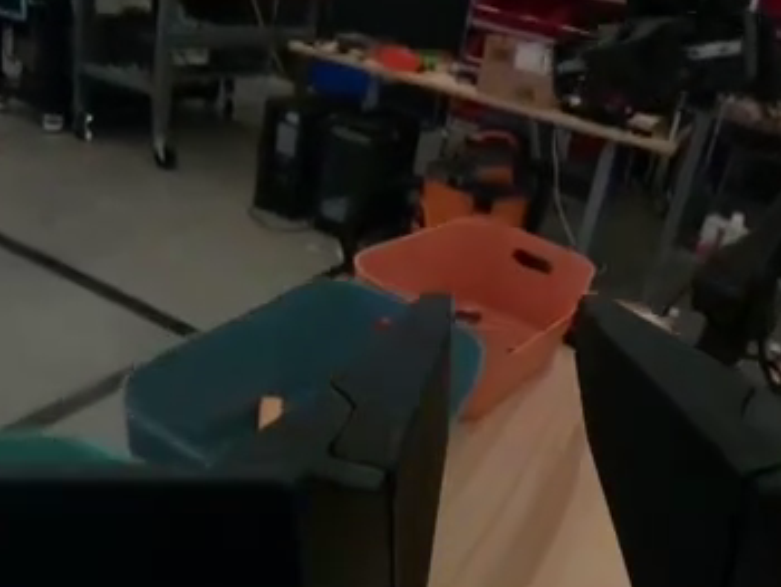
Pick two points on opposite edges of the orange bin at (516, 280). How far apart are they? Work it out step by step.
Physical size ≈ 21.0 cm
Edge pixels: (442, 227), (548, 365)
Size in the image = √((548 - 442)² + (365 - 227)²) = 174 px
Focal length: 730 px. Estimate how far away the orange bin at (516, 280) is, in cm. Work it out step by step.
Depth = focal length · physical size / size in the image = 730 · 21.0 / 174 = 88.1 cm
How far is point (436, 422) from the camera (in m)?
0.08
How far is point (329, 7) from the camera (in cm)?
437.5
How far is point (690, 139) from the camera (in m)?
2.68
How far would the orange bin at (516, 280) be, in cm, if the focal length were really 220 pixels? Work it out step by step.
Depth = focal length · physical size / size in the image = 220 · 21.0 / 174 = 26.6 cm
